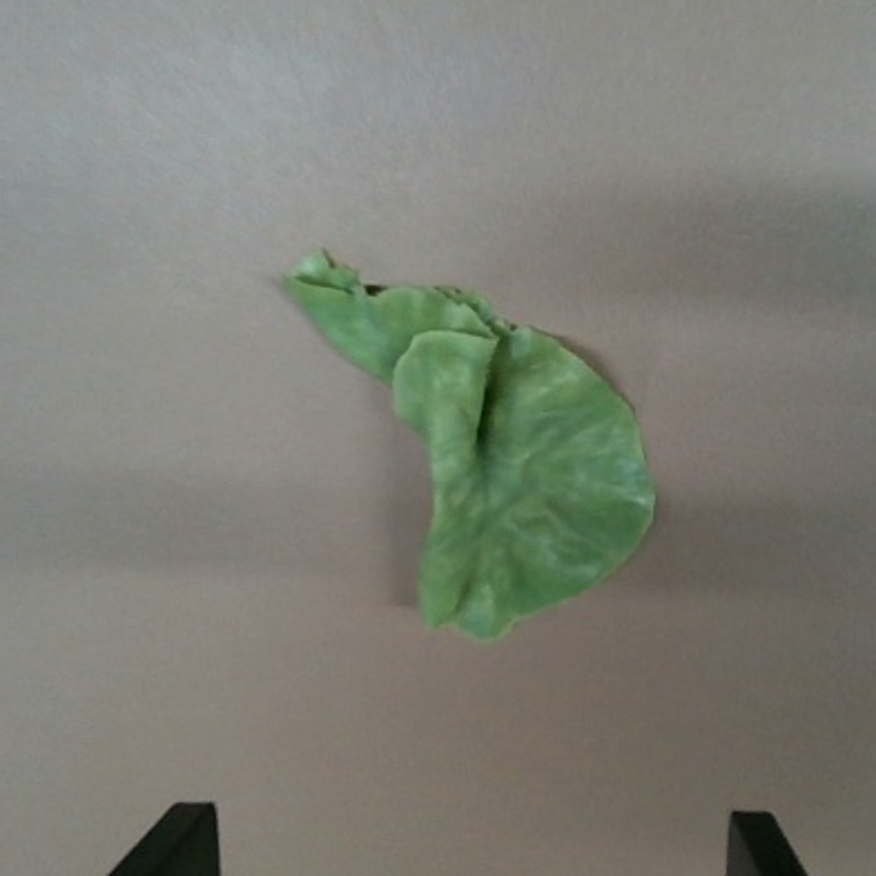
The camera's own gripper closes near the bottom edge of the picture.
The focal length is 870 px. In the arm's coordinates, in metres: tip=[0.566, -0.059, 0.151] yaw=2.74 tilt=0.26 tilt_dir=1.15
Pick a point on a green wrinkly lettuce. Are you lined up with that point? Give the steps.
Green wrinkly lettuce: at (544, 489)
Spot straight below the gripper: (500, 559)
Gap right in the image ≈ 0.016 m
Gap up in the image ≈ 0.024 m
Image right, in the arm's axes = (cos(yaw), sin(yaw)) = (cos(2.74), sin(2.74)) = (-0.920, 0.391)
Image up, in the arm's axes = (-sin(yaw), cos(yaw)) = (-0.391, -0.920)
Move = gap right · image right + gap up · image up = 0.016 · (-0.920, 0.391) + 0.024 · (-0.391, -0.920) = (-0.024, -0.016) m
Goal = tip + move = (0.566, -0.059) + (-0.024, -0.016) = (0.542, -0.075) m
Distance to move = √((-0.024)² + (-0.016)²) = 0.029 m
Lined up (within 0.02 m)? 0.029 ≥ 0.02, so no
